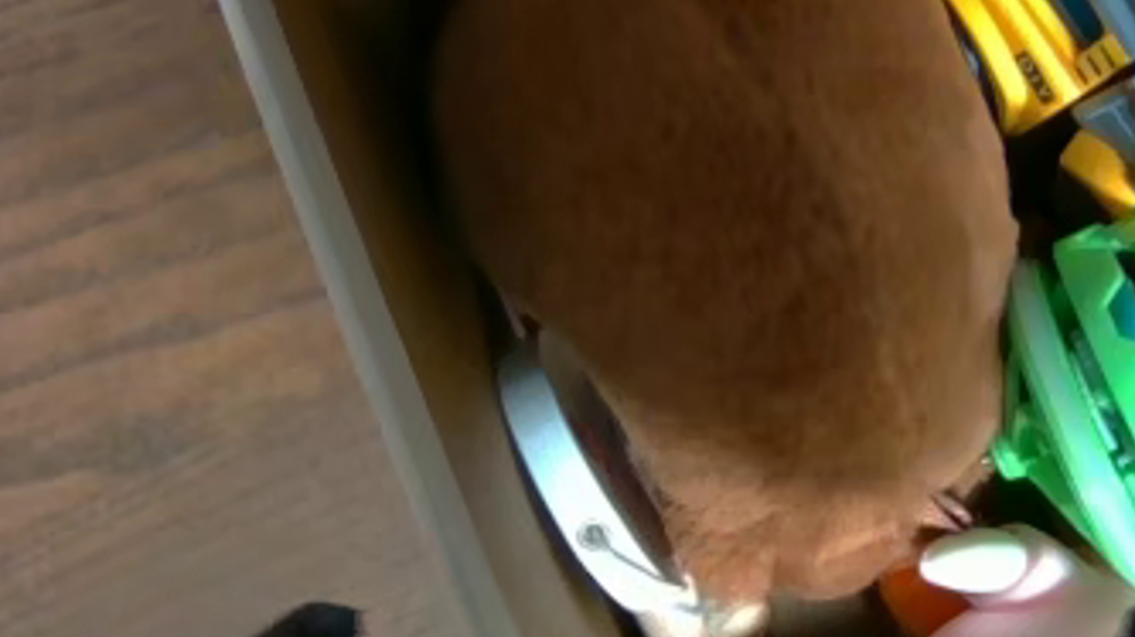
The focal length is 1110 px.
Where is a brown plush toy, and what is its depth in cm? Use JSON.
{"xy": [720, 148], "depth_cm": 13.1}
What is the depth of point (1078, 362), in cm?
14.3
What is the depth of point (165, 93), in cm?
21.6
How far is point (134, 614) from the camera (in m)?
0.212
